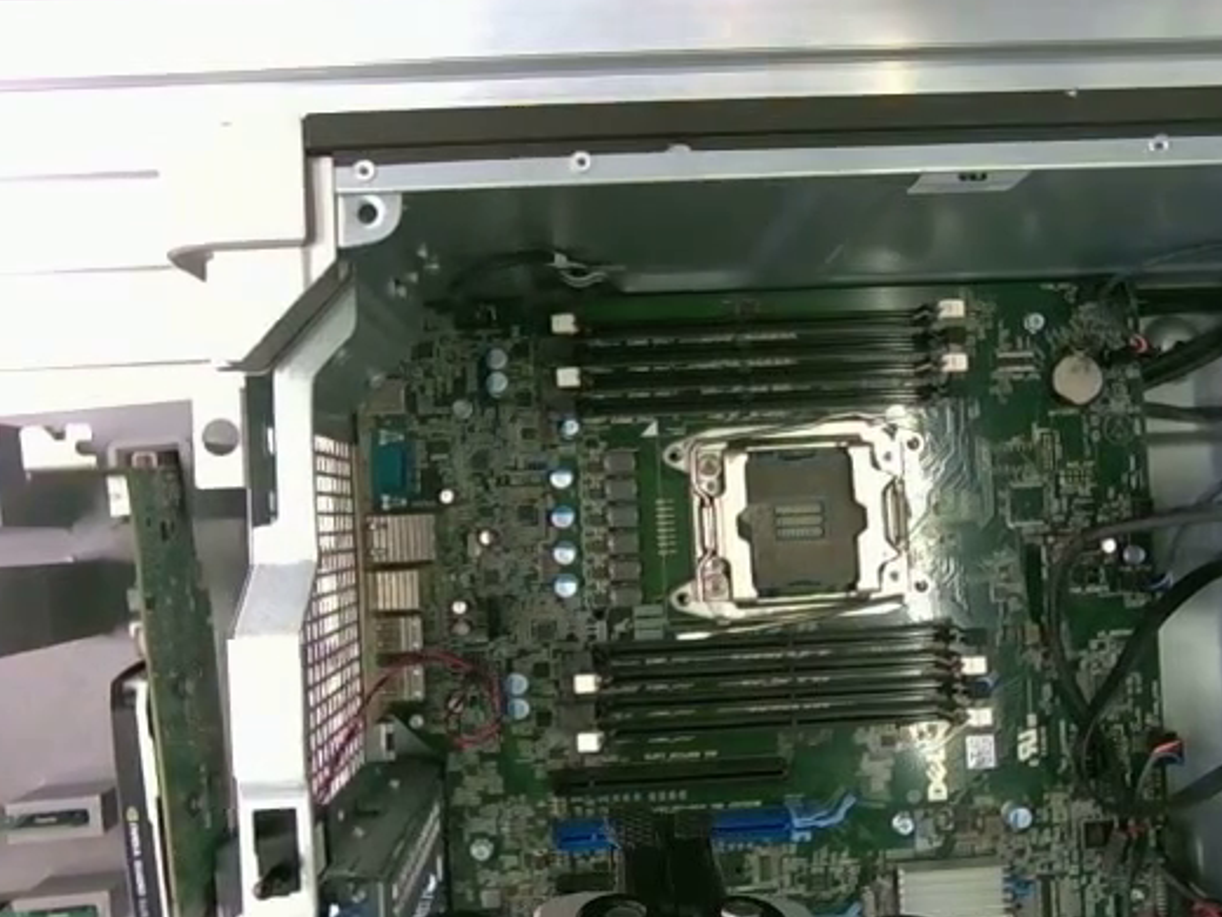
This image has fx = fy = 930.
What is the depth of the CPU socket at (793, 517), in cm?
36.2
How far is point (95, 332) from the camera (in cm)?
37.6
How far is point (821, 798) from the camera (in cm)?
36.0
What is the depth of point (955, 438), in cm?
36.4
